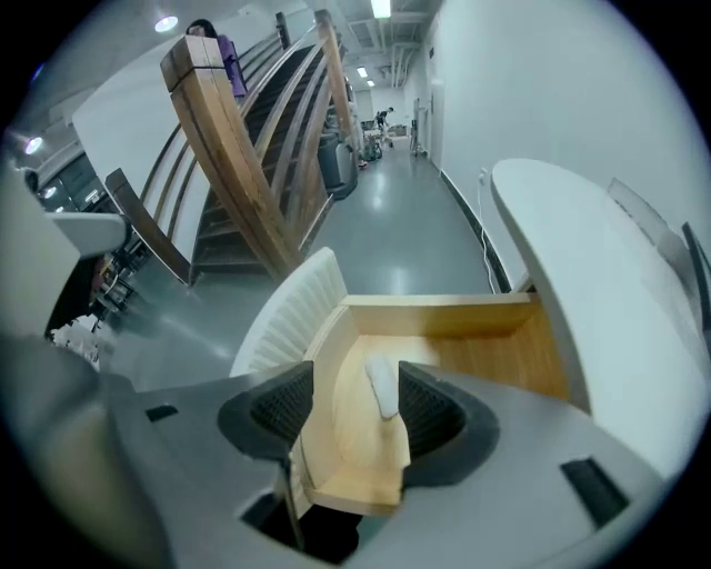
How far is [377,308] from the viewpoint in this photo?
0.21 meters

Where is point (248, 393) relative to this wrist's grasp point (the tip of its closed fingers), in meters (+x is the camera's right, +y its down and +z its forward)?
(-0.034, -0.010, -0.055)

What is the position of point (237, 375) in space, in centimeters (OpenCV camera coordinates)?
(-10.0, 7.7, 11.3)

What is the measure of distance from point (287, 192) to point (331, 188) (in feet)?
2.63

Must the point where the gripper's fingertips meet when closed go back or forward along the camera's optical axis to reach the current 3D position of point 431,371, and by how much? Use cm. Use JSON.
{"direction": "back", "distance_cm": 3.6}

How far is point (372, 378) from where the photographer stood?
22.3 cm

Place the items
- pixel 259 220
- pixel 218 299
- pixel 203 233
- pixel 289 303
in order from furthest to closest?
1. pixel 203 233
2. pixel 218 299
3. pixel 259 220
4. pixel 289 303

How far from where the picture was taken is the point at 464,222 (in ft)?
4.08

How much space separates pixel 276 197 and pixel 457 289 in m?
1.12

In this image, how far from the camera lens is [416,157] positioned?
2654mm

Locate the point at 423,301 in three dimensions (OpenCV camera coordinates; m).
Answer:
(0.081, 0.022, 0.192)

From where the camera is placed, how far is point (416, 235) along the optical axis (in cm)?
123.1

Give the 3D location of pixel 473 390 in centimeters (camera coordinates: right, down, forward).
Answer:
(4.4, 4.0, 4.9)

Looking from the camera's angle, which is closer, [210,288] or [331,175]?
[210,288]

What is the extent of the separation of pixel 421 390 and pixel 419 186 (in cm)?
223.8

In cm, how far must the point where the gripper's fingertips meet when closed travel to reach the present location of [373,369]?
14.5

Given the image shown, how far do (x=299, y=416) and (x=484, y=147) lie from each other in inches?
61.87

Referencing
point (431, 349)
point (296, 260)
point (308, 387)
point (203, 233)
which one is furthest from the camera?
point (203, 233)

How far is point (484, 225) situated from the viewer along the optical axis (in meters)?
0.99

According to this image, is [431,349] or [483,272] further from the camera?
[483,272]

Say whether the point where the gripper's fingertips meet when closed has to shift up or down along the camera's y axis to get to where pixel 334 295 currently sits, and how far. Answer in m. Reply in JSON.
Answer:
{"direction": "up", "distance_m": 0.039}

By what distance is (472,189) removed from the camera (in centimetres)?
111.3

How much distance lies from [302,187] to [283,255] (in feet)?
2.28

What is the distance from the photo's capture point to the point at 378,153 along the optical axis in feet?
9.23

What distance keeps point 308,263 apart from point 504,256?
1118 millimetres

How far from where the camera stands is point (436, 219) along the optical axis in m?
1.32

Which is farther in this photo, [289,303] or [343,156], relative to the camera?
[343,156]
